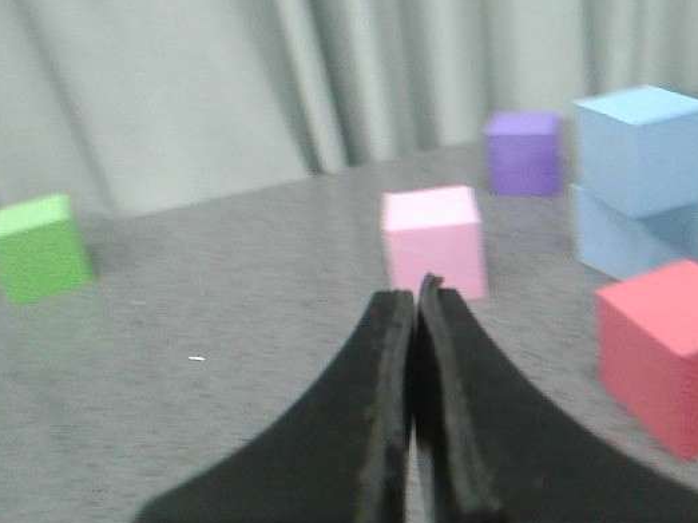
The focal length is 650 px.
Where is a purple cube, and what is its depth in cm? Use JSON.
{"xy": [524, 159], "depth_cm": 58.4}
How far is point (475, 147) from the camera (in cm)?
73.1
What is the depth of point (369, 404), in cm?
7.8
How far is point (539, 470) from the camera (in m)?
0.064
